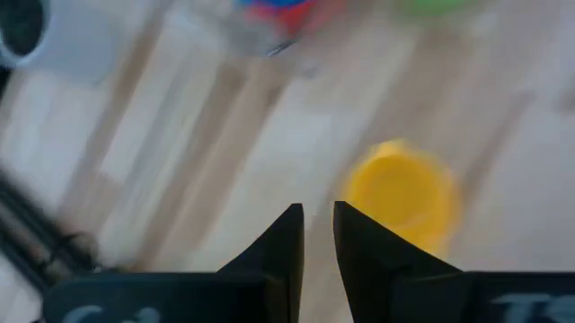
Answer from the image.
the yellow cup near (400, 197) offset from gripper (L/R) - right: 8 centimetres
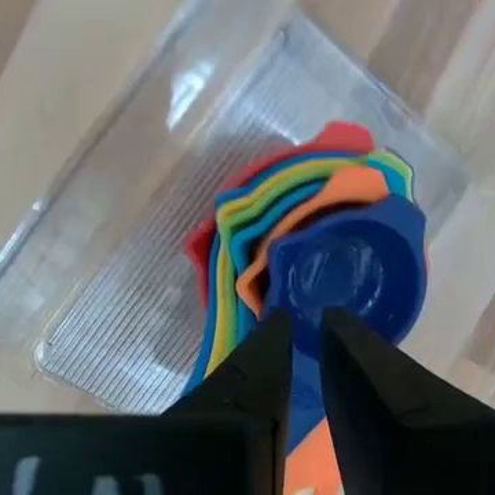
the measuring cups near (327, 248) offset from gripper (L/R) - right: 1 centimetre
